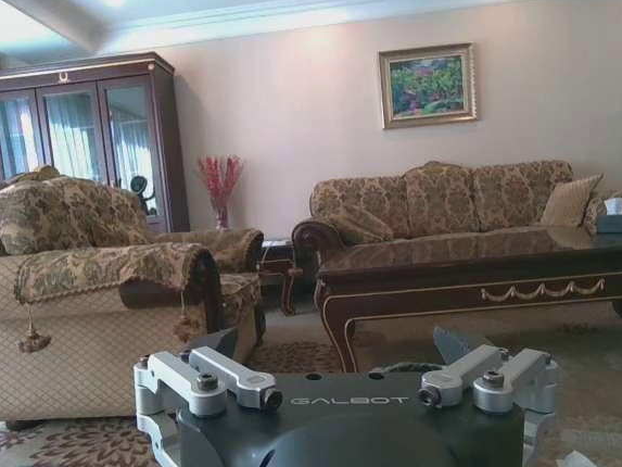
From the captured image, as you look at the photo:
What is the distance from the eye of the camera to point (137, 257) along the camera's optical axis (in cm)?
137.9

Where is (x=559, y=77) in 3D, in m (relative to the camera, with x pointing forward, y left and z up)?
(3.482, -2.042, 1.279)

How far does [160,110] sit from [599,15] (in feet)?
11.849

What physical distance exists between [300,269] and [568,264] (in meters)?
1.686

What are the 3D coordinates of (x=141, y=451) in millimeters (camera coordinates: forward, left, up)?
(1383, 554, -713)

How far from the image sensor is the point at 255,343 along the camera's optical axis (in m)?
2.279

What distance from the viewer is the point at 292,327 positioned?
266.8 cm

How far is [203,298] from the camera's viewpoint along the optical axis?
153.7cm

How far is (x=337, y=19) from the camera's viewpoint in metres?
3.581

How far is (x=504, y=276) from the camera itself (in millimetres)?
1576

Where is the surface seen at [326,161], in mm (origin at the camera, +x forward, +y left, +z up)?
(3674, -132, 617)

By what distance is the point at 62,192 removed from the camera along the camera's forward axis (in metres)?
1.745

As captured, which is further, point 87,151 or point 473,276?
point 87,151

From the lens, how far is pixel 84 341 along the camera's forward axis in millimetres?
1516

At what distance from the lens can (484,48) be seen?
138.37 inches

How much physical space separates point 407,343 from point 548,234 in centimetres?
89.8

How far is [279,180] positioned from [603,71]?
2.800 m

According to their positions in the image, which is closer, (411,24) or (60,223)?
(60,223)

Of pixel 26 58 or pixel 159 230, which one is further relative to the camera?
pixel 26 58

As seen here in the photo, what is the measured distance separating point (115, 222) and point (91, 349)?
71.4 cm

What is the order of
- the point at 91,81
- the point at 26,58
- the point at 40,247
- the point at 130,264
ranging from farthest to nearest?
1. the point at 26,58
2. the point at 91,81
3. the point at 40,247
4. the point at 130,264

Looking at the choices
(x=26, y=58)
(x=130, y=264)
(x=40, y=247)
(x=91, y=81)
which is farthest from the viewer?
(x=26, y=58)

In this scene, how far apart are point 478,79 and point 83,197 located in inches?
122.72
